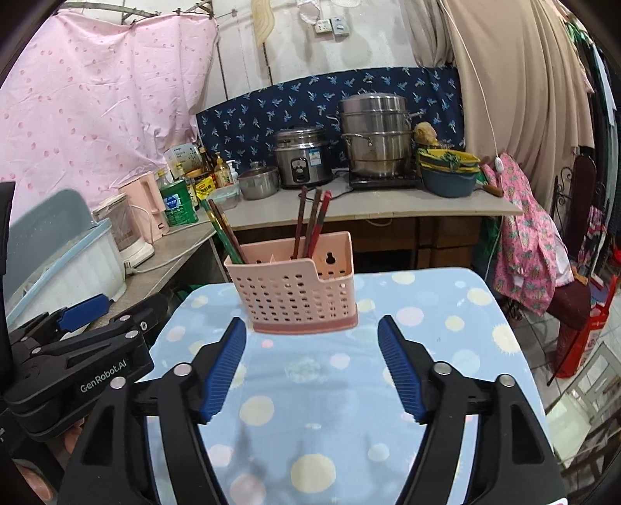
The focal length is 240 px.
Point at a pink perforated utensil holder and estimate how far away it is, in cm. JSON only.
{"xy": [287, 297], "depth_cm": 35.4}
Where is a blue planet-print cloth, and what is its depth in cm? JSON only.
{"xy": [311, 425], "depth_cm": 25.3}
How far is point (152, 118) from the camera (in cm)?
81.4
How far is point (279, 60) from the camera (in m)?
0.976
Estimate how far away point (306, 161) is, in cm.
93.2
